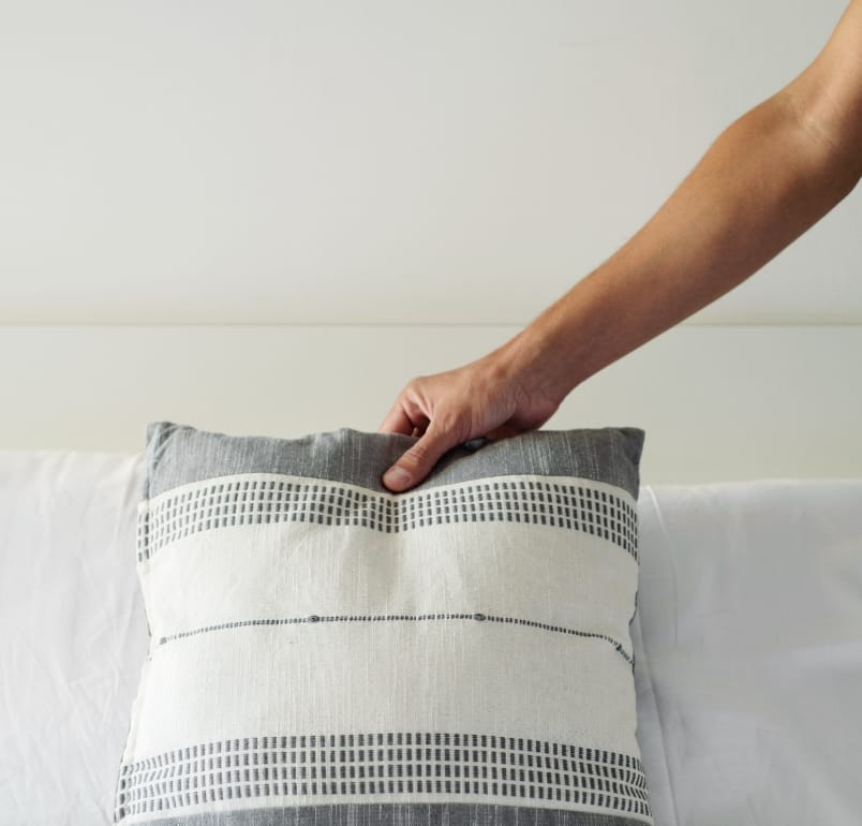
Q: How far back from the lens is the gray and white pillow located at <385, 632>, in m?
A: 1.4
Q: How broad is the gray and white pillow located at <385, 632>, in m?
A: 0.4
